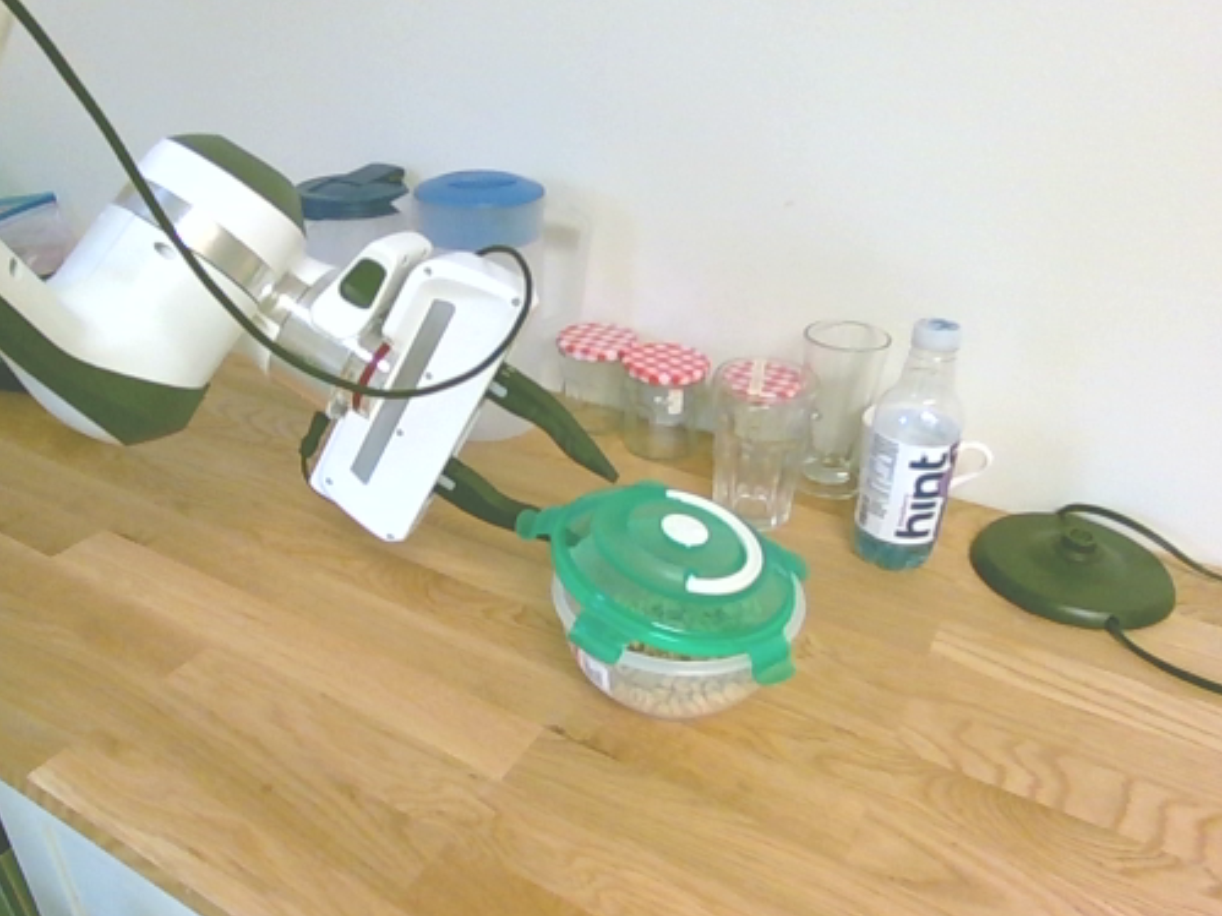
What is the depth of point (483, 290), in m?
0.575
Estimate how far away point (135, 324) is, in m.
0.499
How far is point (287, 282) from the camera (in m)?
0.593
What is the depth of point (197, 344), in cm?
52.2
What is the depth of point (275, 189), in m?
0.532
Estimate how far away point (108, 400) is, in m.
0.496
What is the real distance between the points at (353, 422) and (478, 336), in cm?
10.8
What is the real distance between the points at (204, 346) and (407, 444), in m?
0.148
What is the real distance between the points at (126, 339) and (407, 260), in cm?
16.7
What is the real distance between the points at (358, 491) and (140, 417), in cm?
16.9
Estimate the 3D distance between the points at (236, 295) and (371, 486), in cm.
16.6
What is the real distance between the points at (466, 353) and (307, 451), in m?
0.147
